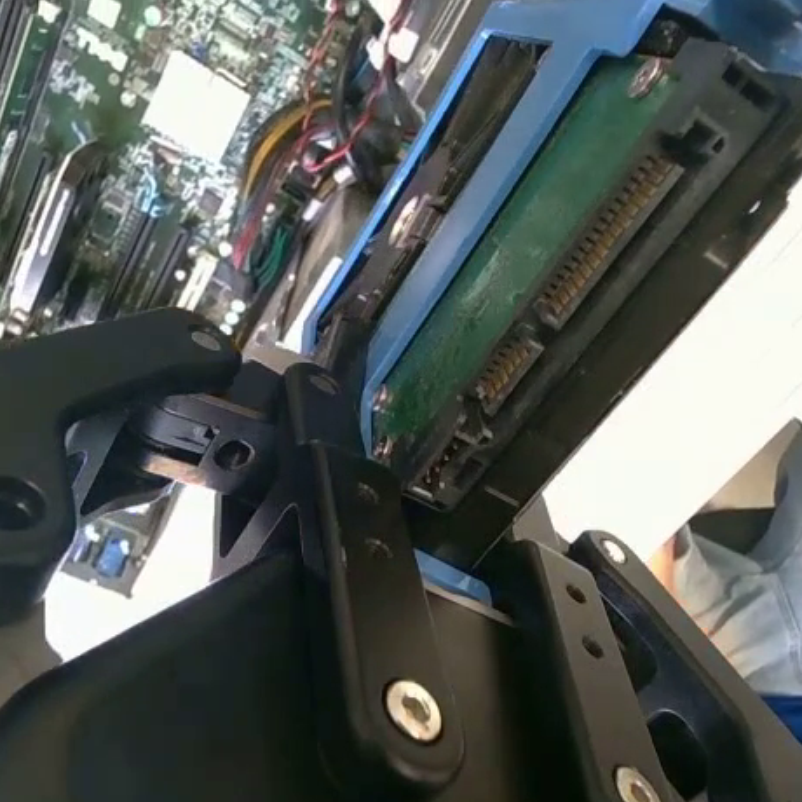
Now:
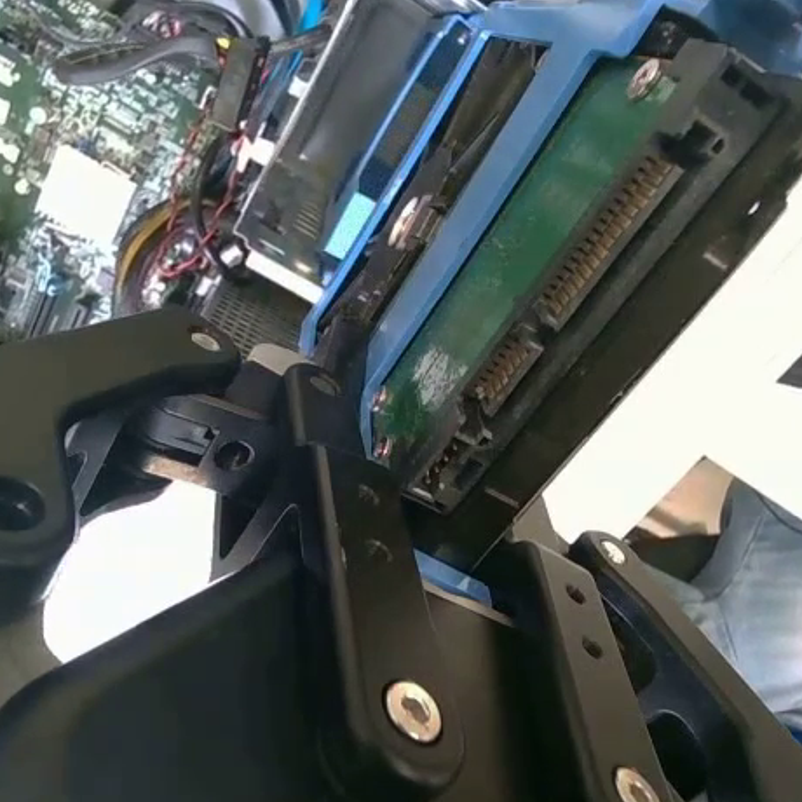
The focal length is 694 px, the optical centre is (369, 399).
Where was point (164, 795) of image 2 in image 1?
on the gripper
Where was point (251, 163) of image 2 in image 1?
[391, 60]
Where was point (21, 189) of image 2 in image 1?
[127, 100]
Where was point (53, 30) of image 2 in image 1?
out of view
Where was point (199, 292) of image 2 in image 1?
[306, 216]
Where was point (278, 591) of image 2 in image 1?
on the gripper
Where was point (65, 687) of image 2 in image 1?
on the gripper
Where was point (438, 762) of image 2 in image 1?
on the gripper
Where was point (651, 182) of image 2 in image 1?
moved
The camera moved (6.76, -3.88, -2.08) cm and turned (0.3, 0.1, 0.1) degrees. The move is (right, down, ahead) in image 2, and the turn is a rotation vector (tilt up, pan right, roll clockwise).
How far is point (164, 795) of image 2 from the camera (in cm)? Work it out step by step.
Same point in image 1: it moves with the camera, so can't triangulate
Estimated depth ≈ 5.5 cm
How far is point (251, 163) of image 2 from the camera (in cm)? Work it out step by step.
Same point in image 1: (391, 60)
Lens distortion: small
Corrected for the turn = (391, 60) rotated by (-0.3, -0.1, -0.1) degrees = (389, 64)
Shift in x = 389 − 251 = 138 px
Pixels from centre = 389 − 369 = 20 px
Depth = (focal length × move right − pixels from centre × move ahead) ÷ shift = (694 × 6.76 − 20 × (-2.08)) ÷ 138 = (4691.44 − (-41.6)) ÷ 138 = 4733.04 ÷ 138 = 34.3 cm
